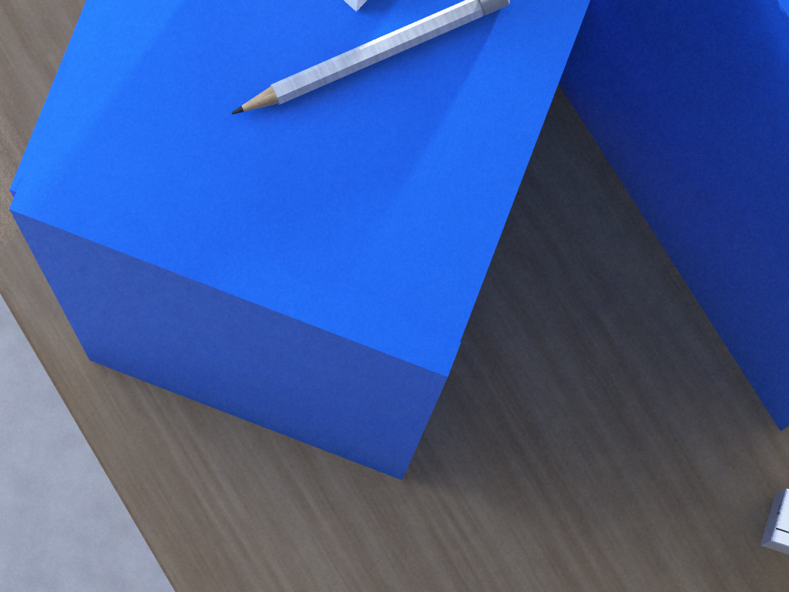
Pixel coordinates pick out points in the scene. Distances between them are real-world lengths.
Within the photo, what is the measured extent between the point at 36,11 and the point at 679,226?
0.462m

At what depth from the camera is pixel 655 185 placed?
2001 millimetres

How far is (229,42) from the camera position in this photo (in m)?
1.490

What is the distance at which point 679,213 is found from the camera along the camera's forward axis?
1.979 meters

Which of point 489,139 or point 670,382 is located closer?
point 489,139

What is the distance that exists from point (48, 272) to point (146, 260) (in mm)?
204

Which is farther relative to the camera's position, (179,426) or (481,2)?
(179,426)

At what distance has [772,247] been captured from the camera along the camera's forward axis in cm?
179.8

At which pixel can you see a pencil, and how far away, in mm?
(372, 52), 1482 mm

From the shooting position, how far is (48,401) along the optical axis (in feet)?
9.738

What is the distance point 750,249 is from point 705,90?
153 mm

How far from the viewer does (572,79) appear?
6.741 ft

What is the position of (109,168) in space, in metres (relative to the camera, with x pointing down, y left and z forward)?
(-0.061, 0.136, 1.480)

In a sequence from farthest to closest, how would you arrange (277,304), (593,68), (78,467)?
1. (78,467)
2. (593,68)
3. (277,304)

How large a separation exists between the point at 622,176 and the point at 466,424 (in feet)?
0.645

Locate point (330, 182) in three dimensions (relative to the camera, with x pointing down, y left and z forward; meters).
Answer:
(-0.054, 0.030, 1.482)

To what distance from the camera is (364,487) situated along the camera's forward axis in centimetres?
206.4

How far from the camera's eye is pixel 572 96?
2084 millimetres
